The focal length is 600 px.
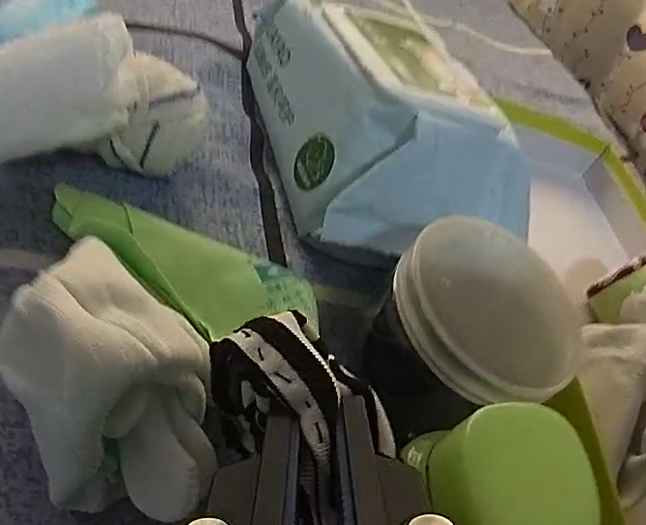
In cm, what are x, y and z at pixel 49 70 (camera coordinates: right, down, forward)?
(-9.3, -6.6, 18.0)

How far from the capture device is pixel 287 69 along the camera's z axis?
0.882ft

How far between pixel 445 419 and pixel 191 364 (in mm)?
83

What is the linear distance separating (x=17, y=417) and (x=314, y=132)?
15.9 cm

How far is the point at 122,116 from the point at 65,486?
12.3cm

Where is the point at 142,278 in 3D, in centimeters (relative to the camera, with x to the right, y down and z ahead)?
(-5.7, 0.5, 18.3)

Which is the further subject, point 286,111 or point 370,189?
point 286,111

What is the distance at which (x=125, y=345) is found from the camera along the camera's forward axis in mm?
128

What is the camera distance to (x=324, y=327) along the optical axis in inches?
8.77

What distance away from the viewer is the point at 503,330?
18.0cm

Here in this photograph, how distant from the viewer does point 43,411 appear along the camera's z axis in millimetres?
131

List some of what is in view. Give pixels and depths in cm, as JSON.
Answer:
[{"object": "jar", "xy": [482, 311], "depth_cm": 18.1}]

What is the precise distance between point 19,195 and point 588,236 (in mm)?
328

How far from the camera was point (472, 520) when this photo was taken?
133mm

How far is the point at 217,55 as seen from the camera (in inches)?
11.98

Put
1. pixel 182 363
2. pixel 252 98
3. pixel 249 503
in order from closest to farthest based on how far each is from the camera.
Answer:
pixel 249 503 → pixel 182 363 → pixel 252 98

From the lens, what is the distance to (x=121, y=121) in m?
0.192

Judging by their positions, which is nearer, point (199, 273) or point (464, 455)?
point (464, 455)
